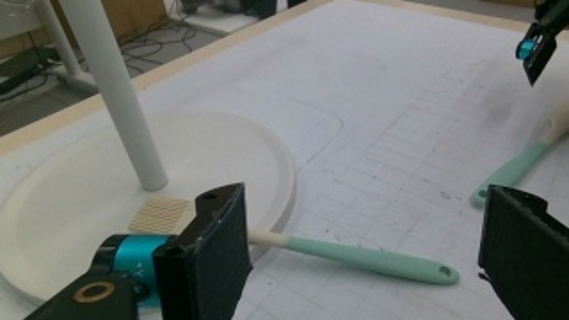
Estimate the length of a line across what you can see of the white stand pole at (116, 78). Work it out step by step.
Real size ≈ 1.7 cm
Edges: (100, 86), (128, 74)
Size in the image = √((128 - 100)² + (86 - 74)²) = 30 px
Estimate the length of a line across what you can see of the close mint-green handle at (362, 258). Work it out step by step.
Real size ≈ 10.5 cm
Edges: (287, 243), (458, 277)
Size in the image = √((458 - 287)² + (277 - 243)²) = 174 px
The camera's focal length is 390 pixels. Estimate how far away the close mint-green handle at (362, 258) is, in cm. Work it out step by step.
Depth = focal length × real size / size in the image = 390 × 10.5 / 174 = 23.5 cm
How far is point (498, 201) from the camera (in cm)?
9.7
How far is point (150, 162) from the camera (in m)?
0.268
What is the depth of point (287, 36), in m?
0.532
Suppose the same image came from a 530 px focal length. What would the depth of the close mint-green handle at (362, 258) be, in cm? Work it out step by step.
Depth = focal length × real size / size in the image = 530 × 10.5 / 174 = 32.0 cm
